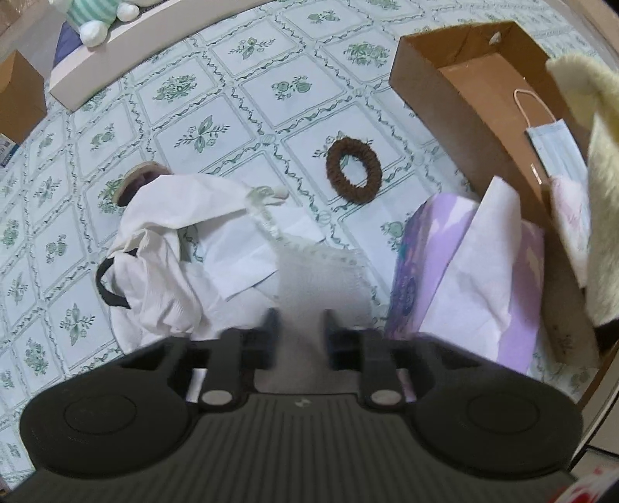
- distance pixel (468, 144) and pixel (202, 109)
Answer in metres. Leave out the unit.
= 0.247
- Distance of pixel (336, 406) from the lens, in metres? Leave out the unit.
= 0.058
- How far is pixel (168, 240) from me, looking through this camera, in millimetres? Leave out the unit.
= 193
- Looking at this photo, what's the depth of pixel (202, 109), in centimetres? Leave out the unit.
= 25.1
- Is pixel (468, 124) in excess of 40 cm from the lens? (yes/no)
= No.
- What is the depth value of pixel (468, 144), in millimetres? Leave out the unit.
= 199
